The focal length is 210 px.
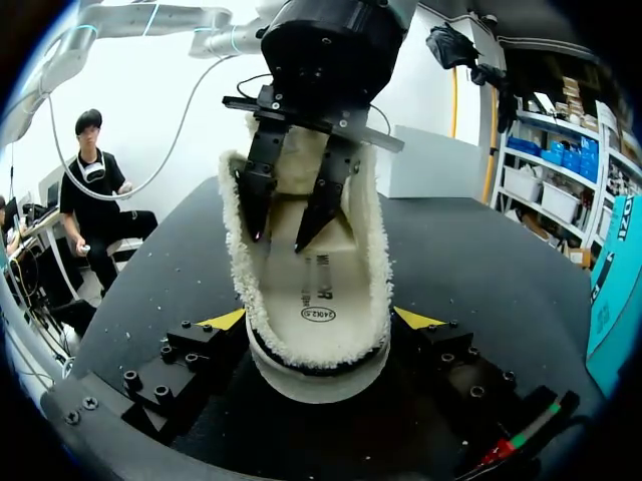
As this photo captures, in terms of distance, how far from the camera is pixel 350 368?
0.074m

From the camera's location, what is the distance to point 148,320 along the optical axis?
11.1cm

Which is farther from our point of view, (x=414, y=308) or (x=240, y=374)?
(x=414, y=308)

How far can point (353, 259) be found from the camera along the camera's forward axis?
154mm

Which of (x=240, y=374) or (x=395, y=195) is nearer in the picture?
(x=240, y=374)

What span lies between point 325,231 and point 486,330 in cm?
15.5

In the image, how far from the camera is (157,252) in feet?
0.640

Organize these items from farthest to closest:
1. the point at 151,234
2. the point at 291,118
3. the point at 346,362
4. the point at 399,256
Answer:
the point at 151,234
the point at 399,256
the point at 291,118
the point at 346,362

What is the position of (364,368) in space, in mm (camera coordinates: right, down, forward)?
(18, 55, 77)

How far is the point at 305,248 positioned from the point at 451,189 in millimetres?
425

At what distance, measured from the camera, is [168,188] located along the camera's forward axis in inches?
48.51

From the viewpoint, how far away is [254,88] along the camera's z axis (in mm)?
1049

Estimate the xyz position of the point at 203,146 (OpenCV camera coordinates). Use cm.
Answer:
(-79.1, -60.8, 115.1)

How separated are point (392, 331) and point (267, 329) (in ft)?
0.215

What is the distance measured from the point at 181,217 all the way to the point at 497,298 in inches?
16.82

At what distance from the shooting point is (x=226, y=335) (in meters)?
0.079

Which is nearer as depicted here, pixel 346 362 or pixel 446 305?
pixel 346 362

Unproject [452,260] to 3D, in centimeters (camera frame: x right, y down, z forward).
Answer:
(14.2, 2.4, 19.9)

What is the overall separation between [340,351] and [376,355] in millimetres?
17

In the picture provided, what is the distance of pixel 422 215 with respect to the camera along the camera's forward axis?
12.31 inches

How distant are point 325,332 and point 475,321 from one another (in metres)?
0.121

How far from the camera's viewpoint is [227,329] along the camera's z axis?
82mm

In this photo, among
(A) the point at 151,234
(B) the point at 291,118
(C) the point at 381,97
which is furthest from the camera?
(C) the point at 381,97
